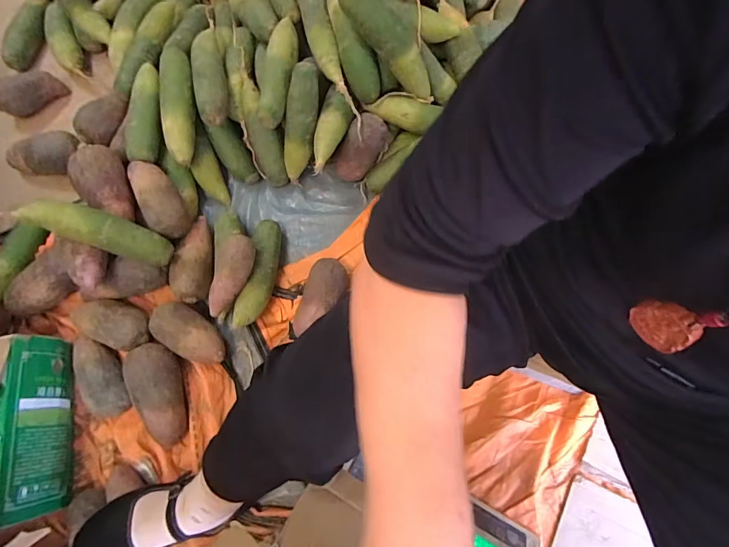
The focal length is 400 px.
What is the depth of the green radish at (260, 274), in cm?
72.1
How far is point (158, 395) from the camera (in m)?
0.625
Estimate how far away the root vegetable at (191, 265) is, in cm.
71.6
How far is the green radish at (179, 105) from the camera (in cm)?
71.2
